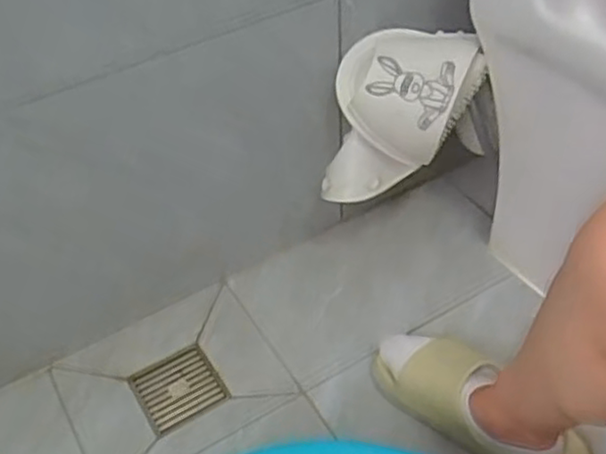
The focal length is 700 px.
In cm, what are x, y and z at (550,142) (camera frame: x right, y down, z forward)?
(27.6, -9.5, 78.2)

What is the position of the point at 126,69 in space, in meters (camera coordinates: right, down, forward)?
(-0.183, -0.164, 0.724)

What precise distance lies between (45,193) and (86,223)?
0.072 metres

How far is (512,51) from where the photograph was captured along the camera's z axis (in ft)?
2.518

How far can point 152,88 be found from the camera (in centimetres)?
75.2

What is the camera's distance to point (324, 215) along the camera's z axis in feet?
3.286

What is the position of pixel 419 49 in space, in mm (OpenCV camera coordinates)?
(140, -214, 845)

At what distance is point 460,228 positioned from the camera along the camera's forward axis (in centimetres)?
103.7

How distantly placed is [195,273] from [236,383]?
16.9cm

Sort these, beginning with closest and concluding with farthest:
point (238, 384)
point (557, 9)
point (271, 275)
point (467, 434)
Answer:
point (557, 9)
point (467, 434)
point (238, 384)
point (271, 275)

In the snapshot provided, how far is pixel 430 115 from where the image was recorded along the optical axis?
82.4cm

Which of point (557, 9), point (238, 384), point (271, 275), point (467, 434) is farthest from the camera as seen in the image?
point (271, 275)

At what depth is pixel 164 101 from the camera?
0.769 metres

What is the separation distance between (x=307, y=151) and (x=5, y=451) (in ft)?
1.700

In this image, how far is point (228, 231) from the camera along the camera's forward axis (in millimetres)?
933

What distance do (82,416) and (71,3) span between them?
0.487 metres

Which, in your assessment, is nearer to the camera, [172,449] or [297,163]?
[172,449]

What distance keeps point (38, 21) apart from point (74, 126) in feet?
0.380

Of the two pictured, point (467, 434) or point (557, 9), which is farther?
point (467, 434)

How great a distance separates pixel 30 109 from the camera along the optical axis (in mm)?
693

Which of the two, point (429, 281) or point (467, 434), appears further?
point (429, 281)

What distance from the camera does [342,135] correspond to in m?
0.921

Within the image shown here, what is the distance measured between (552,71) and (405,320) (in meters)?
0.384
